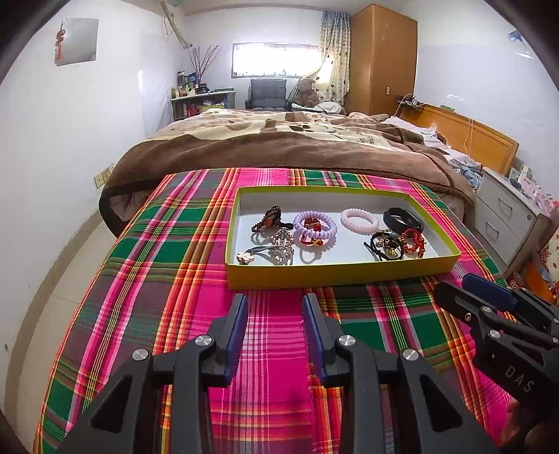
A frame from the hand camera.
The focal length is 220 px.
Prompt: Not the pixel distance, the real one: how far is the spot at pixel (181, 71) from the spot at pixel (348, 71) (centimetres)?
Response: About 216 cm

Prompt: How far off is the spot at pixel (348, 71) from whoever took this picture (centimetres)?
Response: About 198 cm

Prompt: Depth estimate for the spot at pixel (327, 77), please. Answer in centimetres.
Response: About 212 cm

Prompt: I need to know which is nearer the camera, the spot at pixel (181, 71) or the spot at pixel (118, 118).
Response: The spot at pixel (118, 118)

